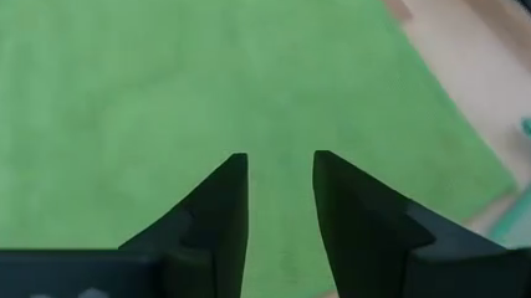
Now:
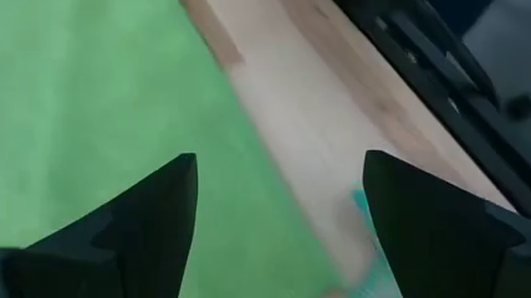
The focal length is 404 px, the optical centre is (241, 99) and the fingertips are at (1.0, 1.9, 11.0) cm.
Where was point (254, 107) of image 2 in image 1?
[427, 56]
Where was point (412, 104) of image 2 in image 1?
out of view
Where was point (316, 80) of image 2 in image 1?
[480, 39]
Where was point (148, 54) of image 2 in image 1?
[327, 5]
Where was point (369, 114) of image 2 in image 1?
[530, 70]
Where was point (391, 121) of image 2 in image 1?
out of view
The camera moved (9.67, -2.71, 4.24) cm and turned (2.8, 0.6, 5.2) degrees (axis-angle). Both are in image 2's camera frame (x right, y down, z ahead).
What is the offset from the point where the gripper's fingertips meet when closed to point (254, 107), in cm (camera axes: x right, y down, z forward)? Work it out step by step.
Match in image 1: (427, 56)
Lens distortion: small
With the camera's turn undone = (427, 56) rotated by (-2.8, -0.6, -5.2) degrees = (417, 60)
Parallax in x = 417 − 254 = 163 px
Pixels from centre = 417 − 241 = 176 px
Depth = (focal length × move right − pixels from centre × move ahead) / parallax = (404 × 9.67 − 176 × 4.24) / 163 = (3906.68 − 746.24) / 163 = 3160.44 / 163 = 19.4 cm
Right of the camera = (x − centre x) × depth / focal length = (254 − 241) × 19.4 / 404 = 0.6 cm
Down from the camera = (y − centre y) × depth / focal length = (107 − 99) × 19.4 / 404 = 0.4 cm
From the fingertips = (right, down, depth) − fingertips = (0.6, 0.4, 19.4) − (1.0, 1.9, 11.0) = (-0.4, -1.5, 8.4) cm
Between the fingers? no
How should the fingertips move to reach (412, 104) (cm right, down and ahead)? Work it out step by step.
Match in image 1: out of view, so can't triangulate
Depth ≈ 17.4 cm
Right of the camera = (x − centre x) × depth / focal length = (412 − 241) × 17.4 / 404 = 7.4 cm
Down from the camera = (y − centre y) × depth / focal length = (104 − 99) × 17.4 / 404 = 0.2 cm
From the fingertips = (right, down, depth) − fingertips = (7.4, 0.2, 17.4) − (1.0, 1.9, 11.0) = (6.4, -1.7, 6.4) cm
Between the fingers? no
